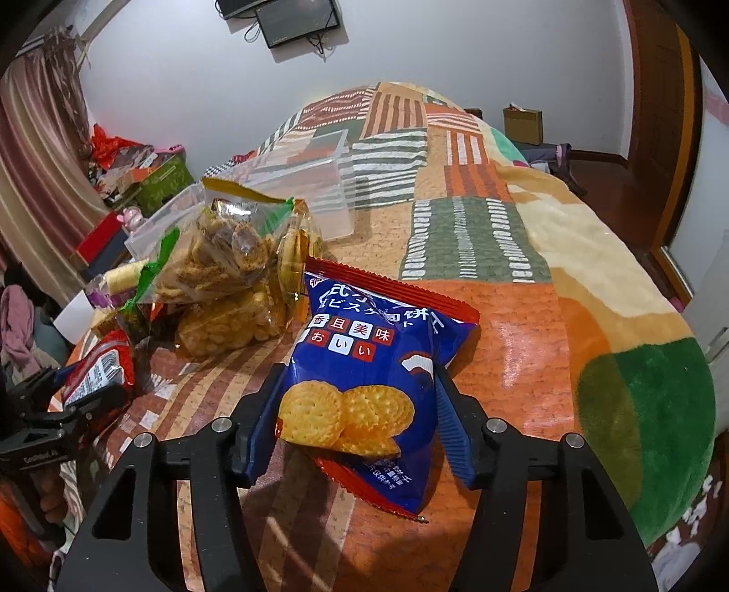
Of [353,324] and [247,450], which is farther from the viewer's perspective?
[353,324]

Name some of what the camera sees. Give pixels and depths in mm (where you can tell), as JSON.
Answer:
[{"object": "blue cracker bag", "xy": [364, 373], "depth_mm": 93}, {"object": "wooden door", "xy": [656, 91]}, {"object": "clear plastic box", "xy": [300, 181]}, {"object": "patchwork bedspread", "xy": [501, 227], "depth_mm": 202}, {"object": "green strip", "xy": [165, 257]}]

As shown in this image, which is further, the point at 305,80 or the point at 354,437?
the point at 305,80

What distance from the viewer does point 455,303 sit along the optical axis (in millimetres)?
129

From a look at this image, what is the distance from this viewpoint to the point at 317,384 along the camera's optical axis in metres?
0.09

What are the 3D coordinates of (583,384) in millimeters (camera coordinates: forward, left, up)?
(106, -117, -43)

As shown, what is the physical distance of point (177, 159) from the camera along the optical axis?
1393 millimetres

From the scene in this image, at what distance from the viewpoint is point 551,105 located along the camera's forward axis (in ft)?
3.48

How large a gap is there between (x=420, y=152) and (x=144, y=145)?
206.4 cm

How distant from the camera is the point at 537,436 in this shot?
97mm

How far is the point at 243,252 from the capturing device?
145 millimetres

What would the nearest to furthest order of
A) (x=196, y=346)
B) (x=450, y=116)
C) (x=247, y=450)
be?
(x=247, y=450), (x=196, y=346), (x=450, y=116)

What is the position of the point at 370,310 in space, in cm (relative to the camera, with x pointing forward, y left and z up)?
(11.4, -0.6, -0.3)

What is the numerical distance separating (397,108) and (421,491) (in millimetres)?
621

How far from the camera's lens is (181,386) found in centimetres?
14.7

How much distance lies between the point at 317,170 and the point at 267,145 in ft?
1.75

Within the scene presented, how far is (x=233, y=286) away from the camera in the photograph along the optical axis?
14.6 centimetres
